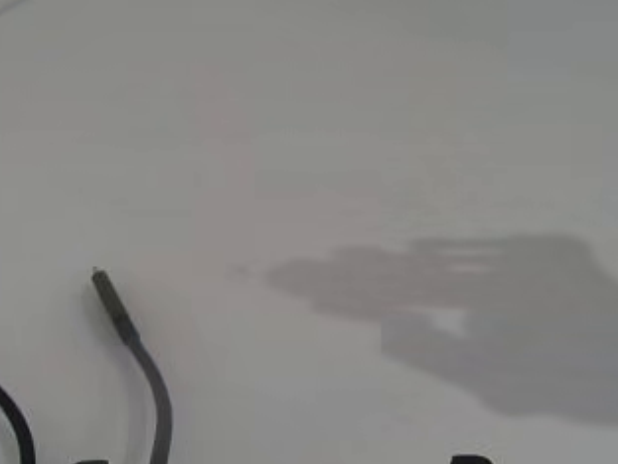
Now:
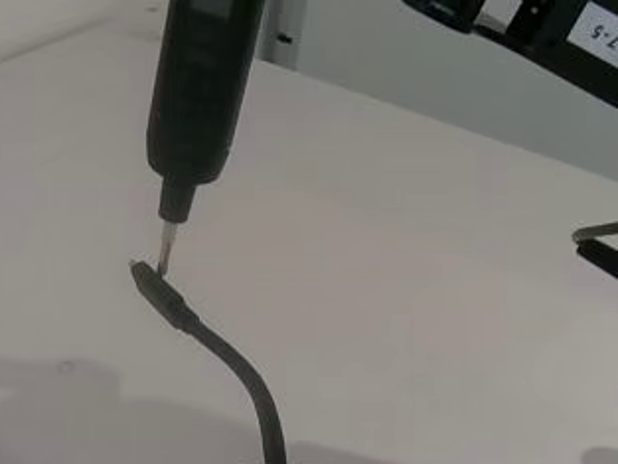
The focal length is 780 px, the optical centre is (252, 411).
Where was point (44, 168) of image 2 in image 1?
[176, 54]
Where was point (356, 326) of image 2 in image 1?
[561, 200]
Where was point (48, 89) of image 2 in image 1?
out of view
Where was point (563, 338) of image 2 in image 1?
out of view
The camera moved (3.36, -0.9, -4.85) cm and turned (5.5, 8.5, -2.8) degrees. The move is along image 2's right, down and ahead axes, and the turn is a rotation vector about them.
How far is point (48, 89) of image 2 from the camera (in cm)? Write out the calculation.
Same point in image 1: out of view, so can't triangulate
Estimated depth ≈ 59.5 cm
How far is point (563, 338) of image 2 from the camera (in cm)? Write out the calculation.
Same point in image 1: out of view, so can't triangulate
Estimated depth ≈ 44.1 cm
